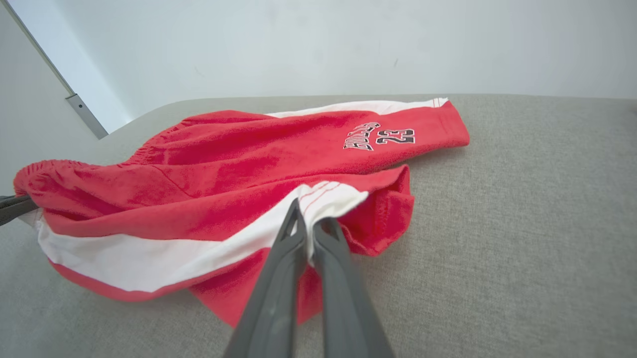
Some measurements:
### Is the point at <55, 295> out past 100 millimeters from the camera? Write 1 for yes and 0 for no.
1

### Is the point at <319, 127> out past 200 millimeters from the camera? Write 1 for yes and 0 for no.
1

### Is the point at <396, 106> out past 600 millimeters from the camera? Write 1 for yes and 0 for no.
0

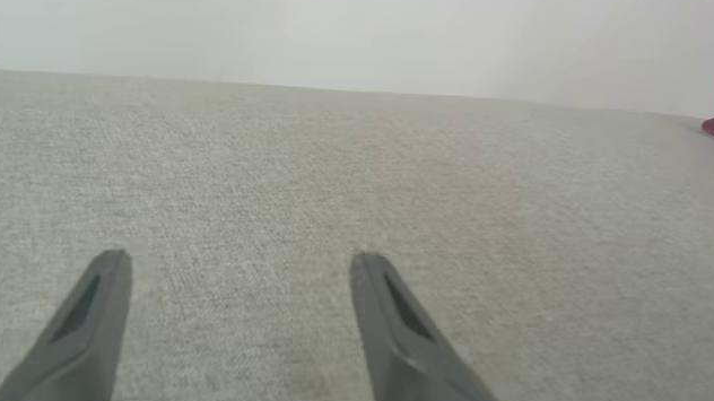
### Is the point at <531, 120> out past 170 millimeters from the camera? Write 1 for yes and 0 for no.
1

### Is the point at <157, 343> out past 40 millimeters from the camera? Write 1 for yes and 0 for no.
1

### Is the point at <381, 227> out past 400 millimeters from the camera? Write 1 for yes and 0 for no.
0

